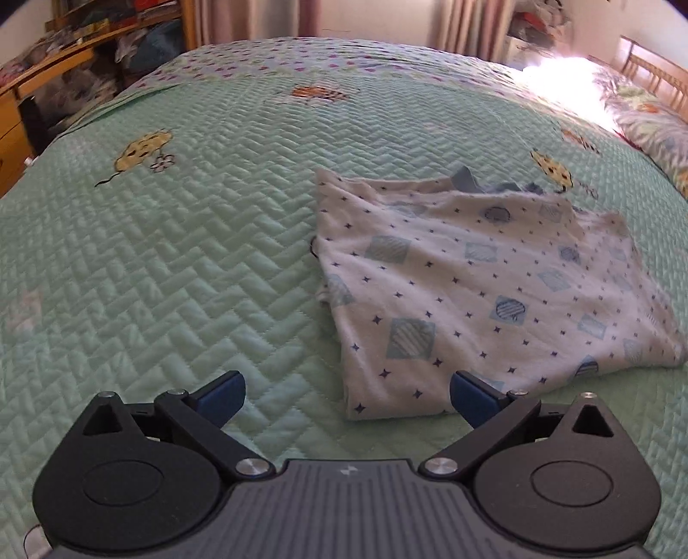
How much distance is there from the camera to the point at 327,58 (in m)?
0.733

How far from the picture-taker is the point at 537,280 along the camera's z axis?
23.3 cm

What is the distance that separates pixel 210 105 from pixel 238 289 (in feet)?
1.358

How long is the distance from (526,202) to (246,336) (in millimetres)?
297

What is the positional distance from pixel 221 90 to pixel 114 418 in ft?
2.109

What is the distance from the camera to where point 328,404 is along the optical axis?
0.554ft

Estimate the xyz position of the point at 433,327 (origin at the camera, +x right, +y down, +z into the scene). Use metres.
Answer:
(0.050, 0.017, 0.185)

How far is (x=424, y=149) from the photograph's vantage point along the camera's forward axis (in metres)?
0.366

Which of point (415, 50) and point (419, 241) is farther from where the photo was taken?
point (415, 50)

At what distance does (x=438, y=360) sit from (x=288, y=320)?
0.312 ft

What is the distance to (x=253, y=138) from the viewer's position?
0.355 metres

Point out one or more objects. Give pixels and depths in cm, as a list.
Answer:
- folded patterned garment [473, 280]: 22.4 cm
- green quilted bedspread [180, 258]: 22.7 cm

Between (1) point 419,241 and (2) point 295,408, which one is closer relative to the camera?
(2) point 295,408

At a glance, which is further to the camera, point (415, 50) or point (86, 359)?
point (415, 50)

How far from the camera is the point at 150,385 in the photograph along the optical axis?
6.45 inches

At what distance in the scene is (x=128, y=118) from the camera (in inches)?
16.25

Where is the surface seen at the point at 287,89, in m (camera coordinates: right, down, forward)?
(-0.114, -0.391, 0.506)

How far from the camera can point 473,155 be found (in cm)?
37.8
